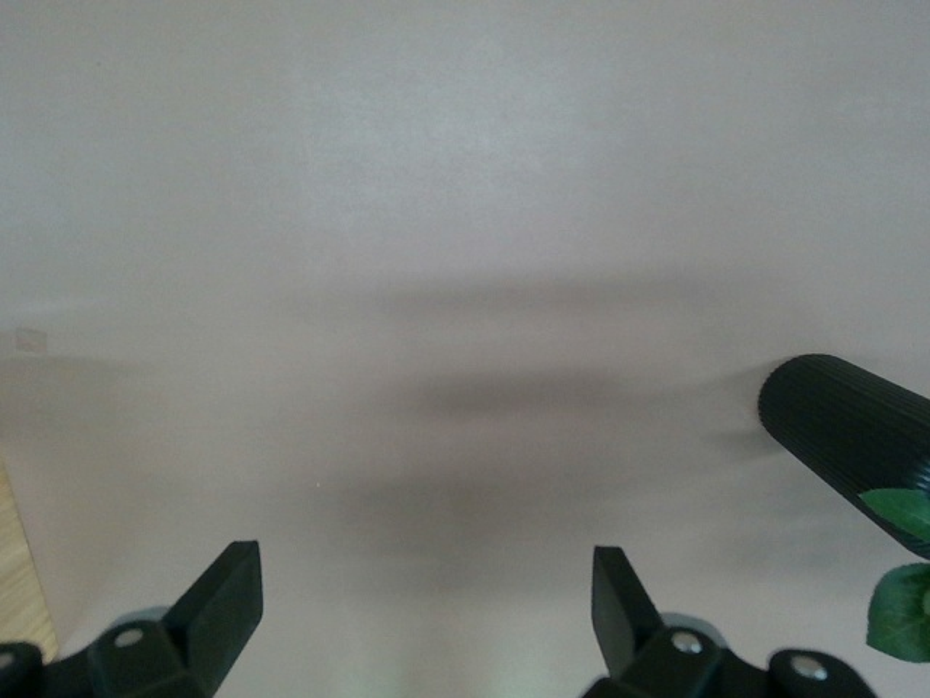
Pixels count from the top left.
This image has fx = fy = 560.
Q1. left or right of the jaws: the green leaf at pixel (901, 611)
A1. Right, as far as I can tell.

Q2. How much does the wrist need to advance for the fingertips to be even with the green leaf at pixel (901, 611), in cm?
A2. 12.6 cm or so.

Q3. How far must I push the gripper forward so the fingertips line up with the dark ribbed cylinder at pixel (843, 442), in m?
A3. About 0.237 m.

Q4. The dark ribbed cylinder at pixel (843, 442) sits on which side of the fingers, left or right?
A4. Going by the photo, right.

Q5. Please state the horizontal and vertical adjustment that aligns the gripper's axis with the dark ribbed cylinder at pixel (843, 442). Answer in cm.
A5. Go 28.6 cm to the right and 3.5 cm down.

